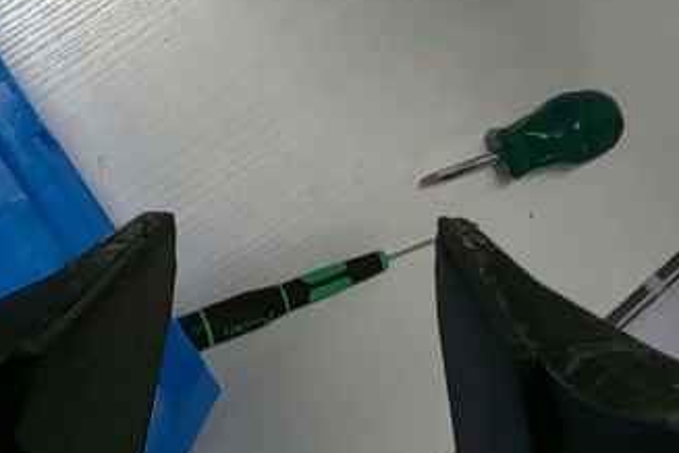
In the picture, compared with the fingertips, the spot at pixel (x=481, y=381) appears lower.
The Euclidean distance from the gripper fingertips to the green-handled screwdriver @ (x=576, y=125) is 252 mm.
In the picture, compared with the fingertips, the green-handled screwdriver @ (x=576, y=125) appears higher.
